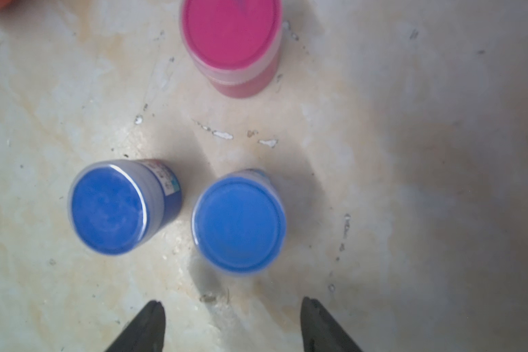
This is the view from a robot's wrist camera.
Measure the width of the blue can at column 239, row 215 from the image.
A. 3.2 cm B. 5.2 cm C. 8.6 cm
A. 3.2 cm
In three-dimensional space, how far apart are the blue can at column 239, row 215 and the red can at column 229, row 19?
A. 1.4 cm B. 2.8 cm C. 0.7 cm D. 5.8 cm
D. 5.8 cm
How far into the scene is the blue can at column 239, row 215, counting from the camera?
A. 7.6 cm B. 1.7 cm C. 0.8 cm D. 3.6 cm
A. 7.6 cm
